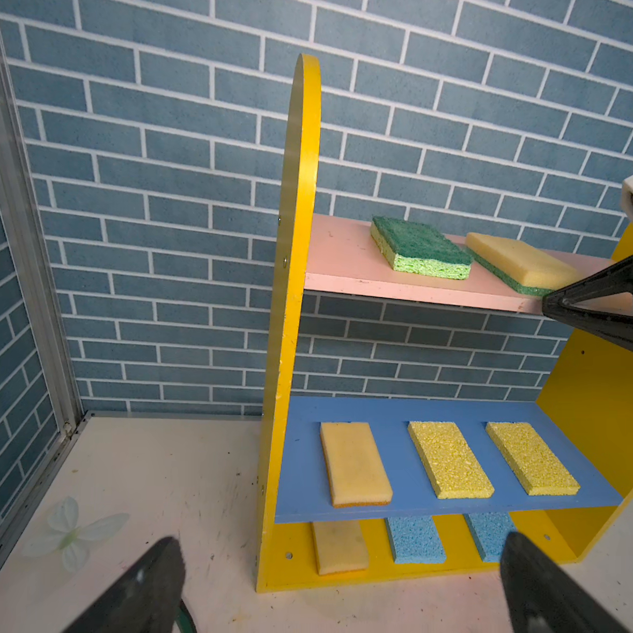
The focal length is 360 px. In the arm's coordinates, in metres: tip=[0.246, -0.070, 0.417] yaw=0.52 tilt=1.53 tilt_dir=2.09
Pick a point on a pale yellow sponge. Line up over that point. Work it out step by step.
Pale yellow sponge: pixel (456, 475)
Spot straight below the gripper: below the picture
Error right in the picture ~ 0.211 m
Error up in the picture ~ 0.276 m
Picture right, in the arm's axes = (cos(yaw), sin(yaw)) = (cos(0.52), sin(0.52)) = (0.868, 0.497)
Picture up, in the arm's axes = (-sin(yaw), cos(yaw)) = (-0.497, 0.868)
Move = error right * picture right + error up * picture up = 0.211 * (0.868, 0.497) + 0.276 * (-0.497, 0.868) = (0.046, 0.344) m
Target = tip + move = (0.246, -0.070) + (0.046, 0.344) = (0.292, 0.274) m
Length of the move = sqrt(0.046**2 + 0.344**2) = 0.347 m
Lined up before the move (within 0.02 m)? 0.347 >= 0.02, so no
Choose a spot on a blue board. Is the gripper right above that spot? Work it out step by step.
Blue board: pixel (303, 500)
Spot straight below the gripper: below the picture
Error right in the picture ~ 0.014 m
Error up in the picture ~ 0.229 m
Picture right, in the arm's axes = (cos(yaw), sin(yaw)) = (cos(0.52), sin(0.52)) = (0.868, 0.497)
Picture up, in the arm's axes = (-sin(yaw), cos(yaw)) = (-0.497, 0.868)
Move = error right * picture right + error up * picture up = 0.014 * (0.868, 0.497) + 0.229 * (-0.497, 0.868) = (-0.102, 0.206) m
Target = tip + move = (0.246, -0.070) + (-0.102, 0.206) = (0.144, 0.136) m
Length of the move = sqrt((-0.102)**2 + 0.206**2) = 0.230 m
Lined up (within 0.02 m)? 0.230 >= 0.02, so no
